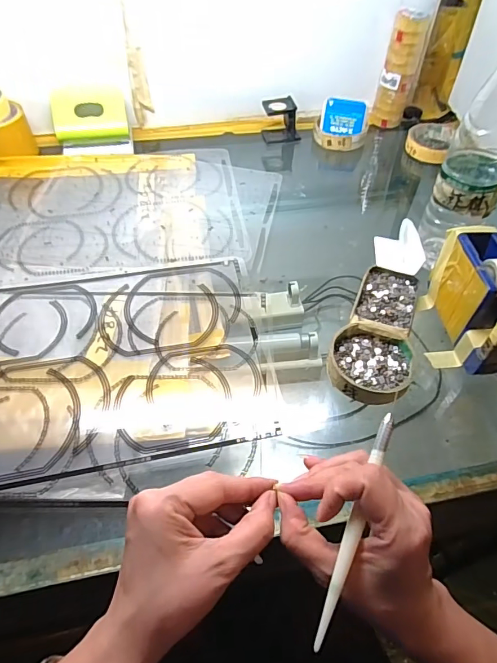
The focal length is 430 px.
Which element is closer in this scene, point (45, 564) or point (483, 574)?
point (45, 564)

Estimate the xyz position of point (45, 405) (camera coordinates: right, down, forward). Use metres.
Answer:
(-0.175, 0.066, 0.379)

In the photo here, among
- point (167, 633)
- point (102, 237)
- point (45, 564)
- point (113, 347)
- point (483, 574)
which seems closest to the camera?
point (167, 633)

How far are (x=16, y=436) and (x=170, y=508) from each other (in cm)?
19.9

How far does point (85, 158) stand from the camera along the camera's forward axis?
0.645 m

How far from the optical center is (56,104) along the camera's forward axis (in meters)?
0.630

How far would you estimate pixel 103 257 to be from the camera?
0.511m

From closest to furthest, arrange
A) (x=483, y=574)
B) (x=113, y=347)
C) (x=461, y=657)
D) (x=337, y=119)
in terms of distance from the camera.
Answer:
(x=461, y=657), (x=113, y=347), (x=337, y=119), (x=483, y=574)

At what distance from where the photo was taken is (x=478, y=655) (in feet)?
0.792

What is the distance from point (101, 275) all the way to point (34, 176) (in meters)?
0.235

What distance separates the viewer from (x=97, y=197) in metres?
0.586

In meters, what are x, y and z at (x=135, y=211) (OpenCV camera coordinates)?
(-0.140, -0.147, 0.563)

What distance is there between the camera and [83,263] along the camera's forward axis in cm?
50.6

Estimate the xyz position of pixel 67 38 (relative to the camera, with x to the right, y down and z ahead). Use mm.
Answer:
(-242, -392, 633)

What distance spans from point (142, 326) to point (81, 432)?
123mm

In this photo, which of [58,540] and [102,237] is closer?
[58,540]

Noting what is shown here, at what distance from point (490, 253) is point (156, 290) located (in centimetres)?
34.6

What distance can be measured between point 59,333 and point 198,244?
0.611 ft

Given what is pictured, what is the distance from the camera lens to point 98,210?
57.0 centimetres

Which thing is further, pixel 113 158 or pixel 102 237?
pixel 113 158

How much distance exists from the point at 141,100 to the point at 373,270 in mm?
460

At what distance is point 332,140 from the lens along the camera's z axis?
27.04 inches

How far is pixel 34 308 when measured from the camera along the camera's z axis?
0.461m
